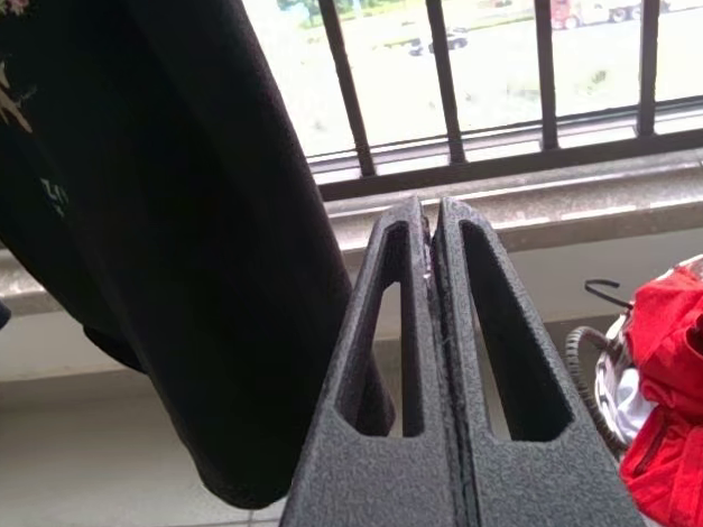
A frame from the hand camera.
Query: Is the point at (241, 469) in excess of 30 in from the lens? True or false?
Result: False.
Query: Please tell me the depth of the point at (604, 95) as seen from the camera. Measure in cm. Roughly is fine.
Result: 100 cm.
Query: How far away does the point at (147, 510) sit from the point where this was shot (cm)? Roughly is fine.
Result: 113 cm.
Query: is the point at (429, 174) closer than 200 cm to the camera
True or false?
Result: True.
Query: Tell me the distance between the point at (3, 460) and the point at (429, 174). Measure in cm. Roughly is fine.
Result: 88 cm.
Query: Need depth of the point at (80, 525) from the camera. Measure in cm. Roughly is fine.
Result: 114 cm.
